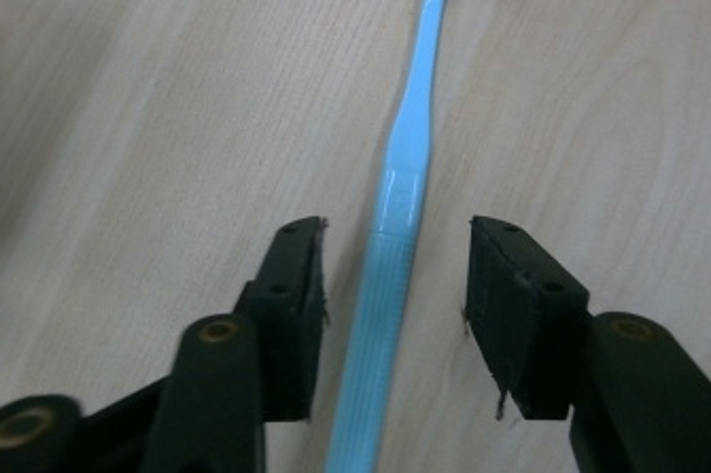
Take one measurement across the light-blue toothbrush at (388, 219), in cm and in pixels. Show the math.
True span ≈ 1.3 cm
Endpoints: (371, 216), (419, 225)
Span in pixels = √((419 − 371)² + (225 − 216)²) = 49 px
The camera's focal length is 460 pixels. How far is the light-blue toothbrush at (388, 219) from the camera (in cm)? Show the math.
Depth = focal length × true span ÷ span in pixels = 460 × 1.3 ÷ 49 = 12.2 cm
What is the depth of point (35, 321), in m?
0.130
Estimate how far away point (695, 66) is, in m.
0.132
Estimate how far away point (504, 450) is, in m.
0.127
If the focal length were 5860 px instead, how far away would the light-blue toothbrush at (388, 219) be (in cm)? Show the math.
Depth = focal length × true span ÷ span in pixels = 5860 × 1.3 ÷ 49 = 155.5 cm
